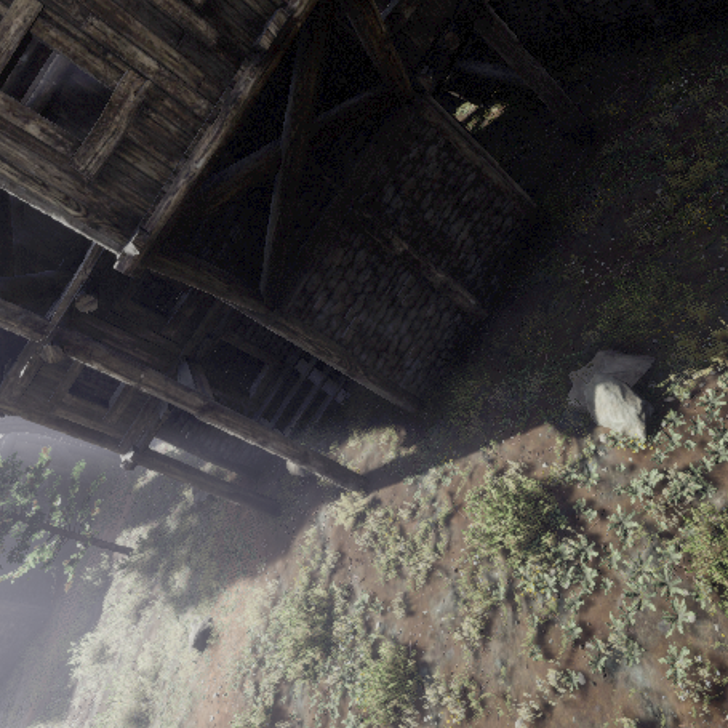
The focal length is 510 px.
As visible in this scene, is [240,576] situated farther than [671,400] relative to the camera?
Yes

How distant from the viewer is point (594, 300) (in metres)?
9.27

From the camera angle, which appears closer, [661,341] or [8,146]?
[8,146]

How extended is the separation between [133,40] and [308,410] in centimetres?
1128

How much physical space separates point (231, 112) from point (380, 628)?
9.11 metres

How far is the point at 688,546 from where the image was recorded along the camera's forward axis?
633 centimetres

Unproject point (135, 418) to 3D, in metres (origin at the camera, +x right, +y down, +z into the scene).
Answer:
(-5.28, 1.22, 12.17)

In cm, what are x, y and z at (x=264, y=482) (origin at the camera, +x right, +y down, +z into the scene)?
(-300, 357, 1607)

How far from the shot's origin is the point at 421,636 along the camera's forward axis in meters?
9.15

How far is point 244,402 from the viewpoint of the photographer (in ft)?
50.6

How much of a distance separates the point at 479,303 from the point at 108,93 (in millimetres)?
11144

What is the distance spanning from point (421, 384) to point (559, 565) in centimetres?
496

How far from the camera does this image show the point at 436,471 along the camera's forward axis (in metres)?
10.4

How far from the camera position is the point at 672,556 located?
648 centimetres

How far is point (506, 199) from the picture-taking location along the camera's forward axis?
1076cm

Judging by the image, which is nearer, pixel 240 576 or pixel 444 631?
pixel 444 631

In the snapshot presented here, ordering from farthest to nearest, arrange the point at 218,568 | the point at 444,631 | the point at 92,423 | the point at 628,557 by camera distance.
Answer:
1. the point at 218,568
2. the point at 92,423
3. the point at 444,631
4. the point at 628,557

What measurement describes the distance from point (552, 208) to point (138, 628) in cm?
1772

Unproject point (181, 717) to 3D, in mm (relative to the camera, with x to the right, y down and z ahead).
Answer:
(-4495, 8726, 13492)

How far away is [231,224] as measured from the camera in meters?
8.89

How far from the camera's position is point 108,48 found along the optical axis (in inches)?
221

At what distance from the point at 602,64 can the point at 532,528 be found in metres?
11.5

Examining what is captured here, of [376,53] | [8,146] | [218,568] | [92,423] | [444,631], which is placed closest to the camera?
[8,146]
